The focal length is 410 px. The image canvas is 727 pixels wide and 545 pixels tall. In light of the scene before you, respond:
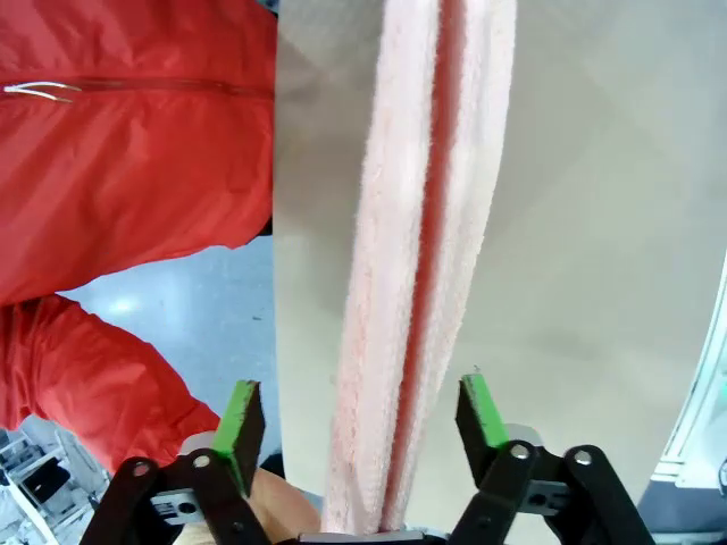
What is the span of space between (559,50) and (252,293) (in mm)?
1577

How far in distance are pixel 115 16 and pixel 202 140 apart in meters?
0.18

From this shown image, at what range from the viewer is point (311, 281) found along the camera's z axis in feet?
1.88

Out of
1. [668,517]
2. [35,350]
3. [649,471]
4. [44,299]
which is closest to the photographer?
[35,350]

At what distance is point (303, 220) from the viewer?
55.5 centimetres

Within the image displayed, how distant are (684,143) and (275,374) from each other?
5.797 ft

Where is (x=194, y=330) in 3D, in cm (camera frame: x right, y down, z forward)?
(-85.1, 26.4, 196.2)

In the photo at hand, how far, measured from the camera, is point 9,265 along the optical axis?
0.27 m

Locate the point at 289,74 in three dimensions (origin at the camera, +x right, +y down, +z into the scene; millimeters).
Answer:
(-100, -278, 509)

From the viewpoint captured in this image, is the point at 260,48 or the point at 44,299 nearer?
the point at 44,299

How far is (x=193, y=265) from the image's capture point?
6.088 ft

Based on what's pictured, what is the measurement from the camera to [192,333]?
1.98 metres

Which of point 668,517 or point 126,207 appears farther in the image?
point 668,517

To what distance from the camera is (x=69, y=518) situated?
280.4 centimetres

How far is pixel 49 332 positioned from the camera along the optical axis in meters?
0.34

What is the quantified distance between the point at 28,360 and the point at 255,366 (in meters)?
1.58

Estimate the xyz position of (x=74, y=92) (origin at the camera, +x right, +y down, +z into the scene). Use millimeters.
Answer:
(-256, -166, 276)

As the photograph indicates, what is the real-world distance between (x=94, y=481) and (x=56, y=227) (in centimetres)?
422.6

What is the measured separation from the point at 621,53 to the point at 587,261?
24.9cm

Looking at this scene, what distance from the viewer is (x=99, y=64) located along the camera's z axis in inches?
11.37

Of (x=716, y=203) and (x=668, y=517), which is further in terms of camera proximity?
(x=668, y=517)

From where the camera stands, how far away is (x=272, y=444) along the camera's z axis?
1.97 m

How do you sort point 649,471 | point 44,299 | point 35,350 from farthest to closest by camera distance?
point 649,471
point 44,299
point 35,350
